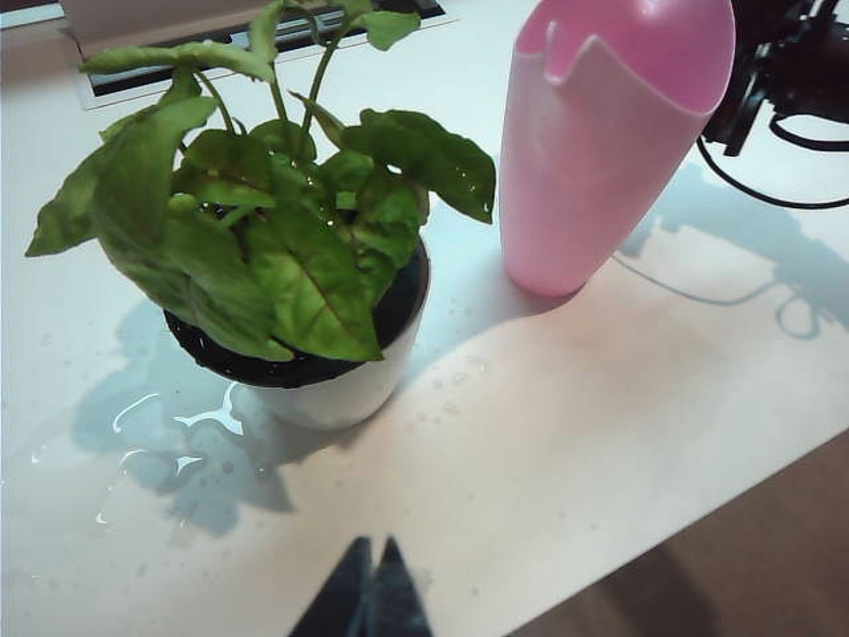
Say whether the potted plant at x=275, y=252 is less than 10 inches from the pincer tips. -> yes
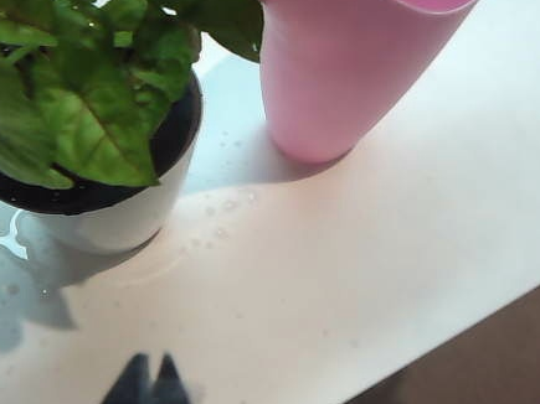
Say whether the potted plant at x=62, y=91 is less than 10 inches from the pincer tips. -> yes
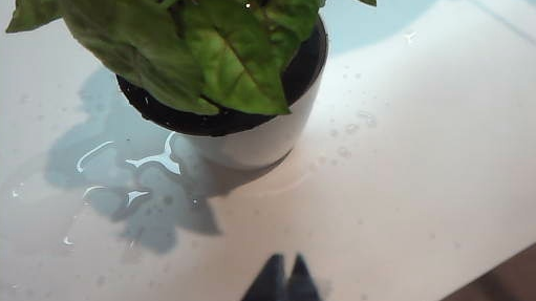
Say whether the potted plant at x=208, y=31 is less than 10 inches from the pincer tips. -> yes
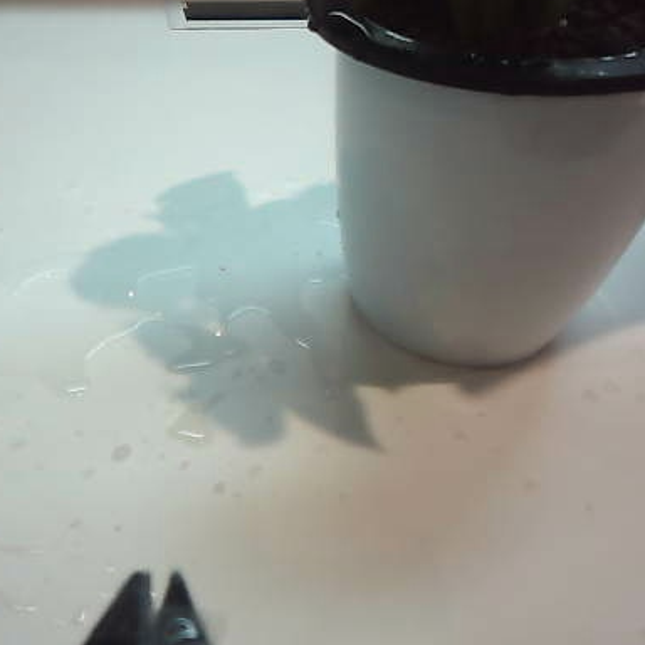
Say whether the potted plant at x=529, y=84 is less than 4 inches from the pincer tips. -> no
